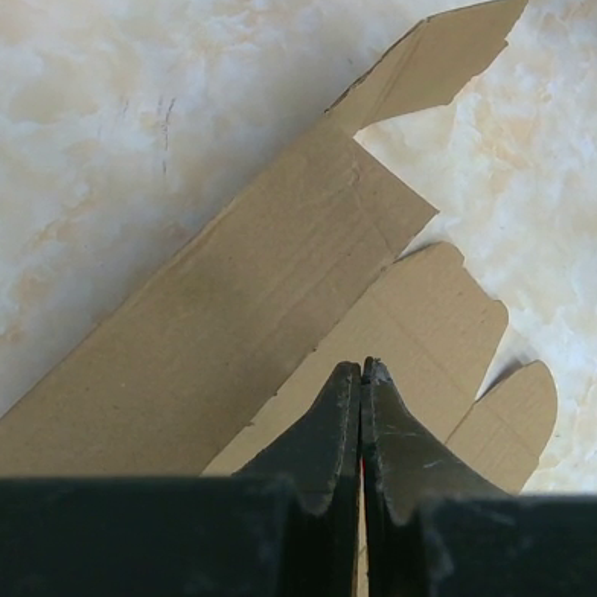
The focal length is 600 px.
Would taping a card over the right half of the image leave the cardboard near [165, 383] mostly uncovered?
Answer:
yes
If the goal is to get the cardboard near [165, 383] farther from the photo's vertical midline, should I tap its right or left side?
Answer:
right
